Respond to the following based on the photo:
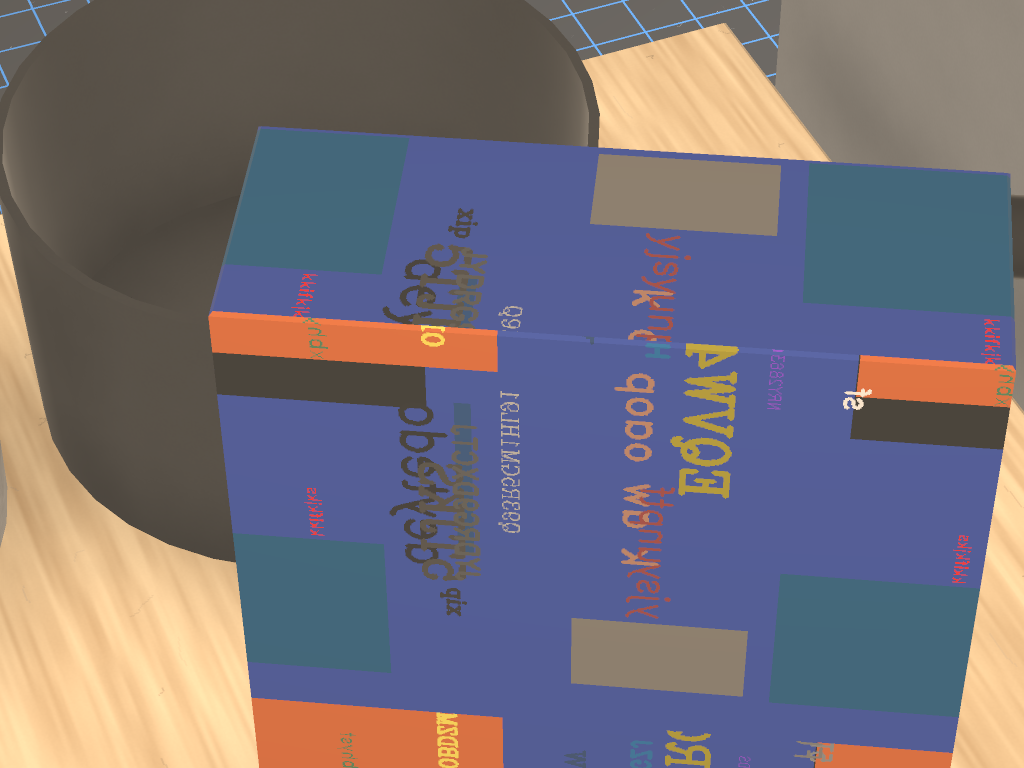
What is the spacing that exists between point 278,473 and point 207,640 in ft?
0.663

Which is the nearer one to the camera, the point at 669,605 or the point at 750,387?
the point at 750,387

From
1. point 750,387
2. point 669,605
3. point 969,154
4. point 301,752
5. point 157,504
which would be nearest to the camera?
point 750,387

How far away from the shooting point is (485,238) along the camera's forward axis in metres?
0.575

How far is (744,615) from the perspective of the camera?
60.6 centimetres

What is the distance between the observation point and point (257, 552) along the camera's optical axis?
1.997 ft

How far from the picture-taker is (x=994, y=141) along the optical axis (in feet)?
2.870

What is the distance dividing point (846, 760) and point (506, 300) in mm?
148

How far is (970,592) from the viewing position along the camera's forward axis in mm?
594

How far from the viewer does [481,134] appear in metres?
0.876

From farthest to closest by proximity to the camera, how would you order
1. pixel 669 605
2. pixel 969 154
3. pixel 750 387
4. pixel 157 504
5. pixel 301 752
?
pixel 969 154 > pixel 157 504 > pixel 301 752 > pixel 669 605 > pixel 750 387

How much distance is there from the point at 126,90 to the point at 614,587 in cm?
31.8

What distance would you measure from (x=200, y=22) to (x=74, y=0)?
1.247 metres

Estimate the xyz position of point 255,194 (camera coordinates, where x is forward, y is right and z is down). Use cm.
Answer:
(58.5, -5.3, -3.9)

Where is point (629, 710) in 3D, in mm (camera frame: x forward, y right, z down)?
(633, 26, 73)

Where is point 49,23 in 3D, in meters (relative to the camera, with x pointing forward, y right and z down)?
(2.055, -0.336, -0.262)

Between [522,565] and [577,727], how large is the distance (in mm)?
55

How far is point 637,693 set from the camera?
0.628 metres

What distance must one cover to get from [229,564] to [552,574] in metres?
0.218

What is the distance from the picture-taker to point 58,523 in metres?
0.814

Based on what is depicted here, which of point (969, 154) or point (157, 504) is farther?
point (969, 154)

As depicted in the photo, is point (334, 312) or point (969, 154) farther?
point (969, 154)

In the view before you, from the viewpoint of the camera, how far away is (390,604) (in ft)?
2.021
